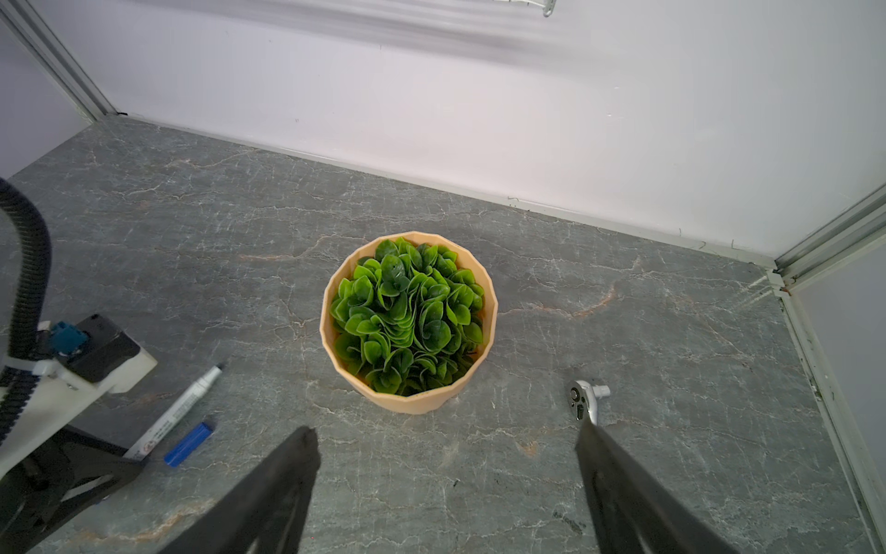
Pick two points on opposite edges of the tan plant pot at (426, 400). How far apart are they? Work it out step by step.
Real size: about 13.7 cm
Opposite edges: (357, 390), (458, 245)
Size in the image = sqrt((458 - 357)^2 + (390 - 245)^2) = 177 px
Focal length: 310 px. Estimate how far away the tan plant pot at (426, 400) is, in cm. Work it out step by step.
Distance from the camera = focal length * real size / size in the image = 310 * 13.7 / 177 = 24.0 cm
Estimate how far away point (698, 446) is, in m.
0.309
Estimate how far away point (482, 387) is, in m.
0.329
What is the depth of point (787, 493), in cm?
29.1
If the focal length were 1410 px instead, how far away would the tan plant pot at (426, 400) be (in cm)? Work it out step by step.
Distance from the camera = focal length * real size / size in the image = 1410 * 13.7 / 177 = 109.1 cm
